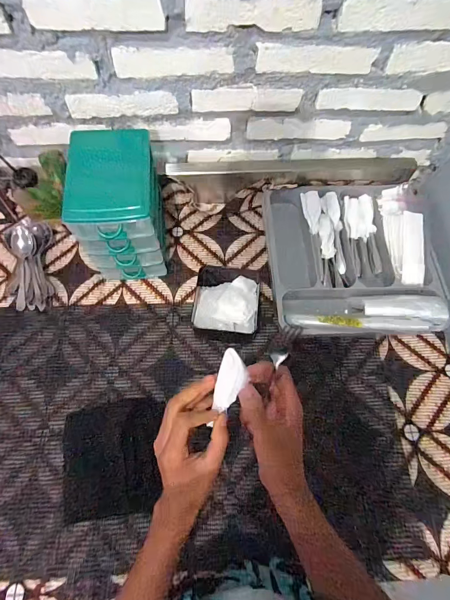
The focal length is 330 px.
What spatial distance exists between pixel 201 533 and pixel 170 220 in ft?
1.984

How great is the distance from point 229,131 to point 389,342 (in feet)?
1.723

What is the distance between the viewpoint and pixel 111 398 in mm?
594

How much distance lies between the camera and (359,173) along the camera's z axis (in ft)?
2.520

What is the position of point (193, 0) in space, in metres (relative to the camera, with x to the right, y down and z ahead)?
(-0.043, -0.414, 0.457)

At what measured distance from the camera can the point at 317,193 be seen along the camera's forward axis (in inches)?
28.16

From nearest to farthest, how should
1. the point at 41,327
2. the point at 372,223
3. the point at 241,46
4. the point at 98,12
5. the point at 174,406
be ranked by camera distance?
the point at 174,406, the point at 98,12, the point at 241,46, the point at 41,327, the point at 372,223

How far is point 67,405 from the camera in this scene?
0.590 metres

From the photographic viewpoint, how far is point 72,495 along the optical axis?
1.750 feet

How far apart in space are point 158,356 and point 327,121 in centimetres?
56.0

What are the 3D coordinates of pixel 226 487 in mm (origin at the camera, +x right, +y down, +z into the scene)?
(2, 307, 539)

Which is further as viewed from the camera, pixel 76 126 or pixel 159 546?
pixel 76 126

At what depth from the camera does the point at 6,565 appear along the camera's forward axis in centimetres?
49.4

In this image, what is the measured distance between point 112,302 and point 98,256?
0.096 m

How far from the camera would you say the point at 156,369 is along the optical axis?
0.624 m

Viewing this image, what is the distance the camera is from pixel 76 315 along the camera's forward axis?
2.196ft

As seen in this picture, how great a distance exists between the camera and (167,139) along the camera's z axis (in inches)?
26.26

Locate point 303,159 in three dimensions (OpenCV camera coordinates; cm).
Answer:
(17.2, -30.8, 72.2)

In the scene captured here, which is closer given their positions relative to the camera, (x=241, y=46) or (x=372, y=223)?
(x=241, y=46)

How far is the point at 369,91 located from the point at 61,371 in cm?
76.1

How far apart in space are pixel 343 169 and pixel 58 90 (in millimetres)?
595

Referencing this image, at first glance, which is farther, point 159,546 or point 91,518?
point 91,518

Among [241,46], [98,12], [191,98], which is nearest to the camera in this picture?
[98,12]
